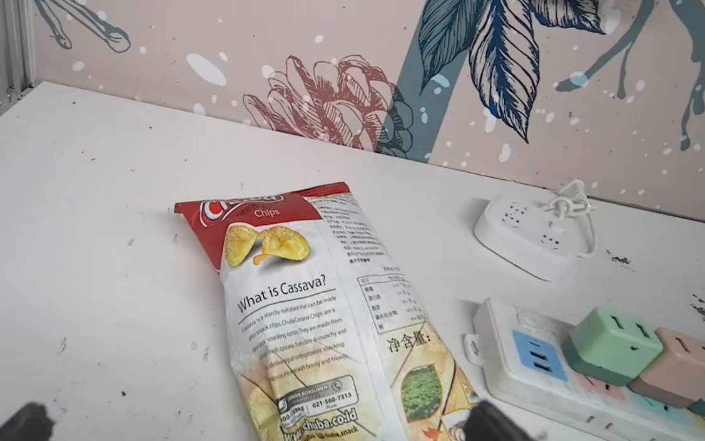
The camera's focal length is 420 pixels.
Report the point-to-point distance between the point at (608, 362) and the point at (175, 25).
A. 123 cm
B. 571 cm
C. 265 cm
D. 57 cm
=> D.
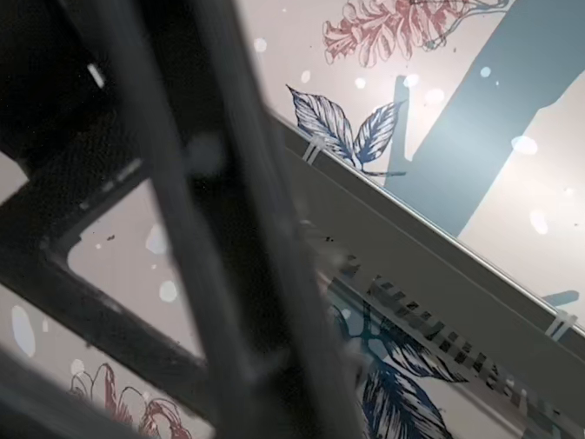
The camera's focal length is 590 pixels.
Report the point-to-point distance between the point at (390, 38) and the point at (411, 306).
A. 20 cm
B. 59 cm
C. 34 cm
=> C.
